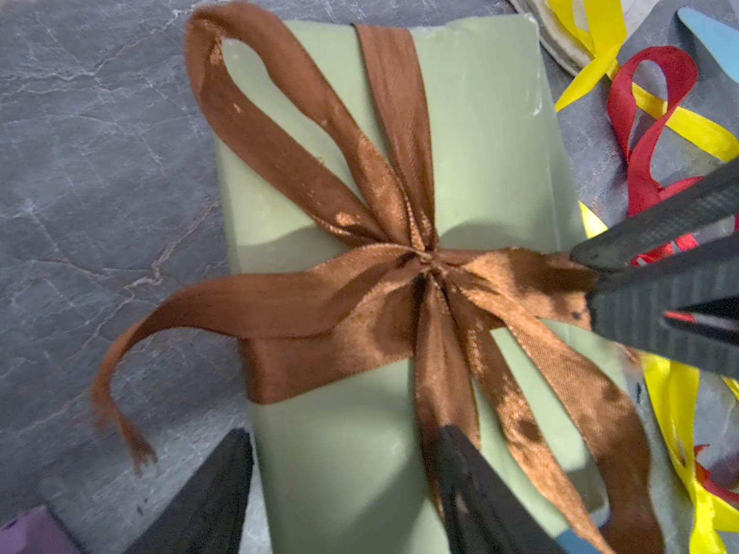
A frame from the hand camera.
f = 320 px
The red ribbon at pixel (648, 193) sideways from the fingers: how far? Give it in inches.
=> Just about 8.3 in to the right.
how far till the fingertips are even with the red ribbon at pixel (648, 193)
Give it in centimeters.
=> Around 15.0 cm to go.
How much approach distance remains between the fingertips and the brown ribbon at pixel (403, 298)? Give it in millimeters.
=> Around 18 mm to go.
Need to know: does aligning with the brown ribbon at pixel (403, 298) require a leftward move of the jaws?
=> No.
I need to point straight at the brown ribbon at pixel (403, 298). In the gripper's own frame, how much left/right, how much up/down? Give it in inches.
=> Move 0.8 in to the right and 1.5 in up.
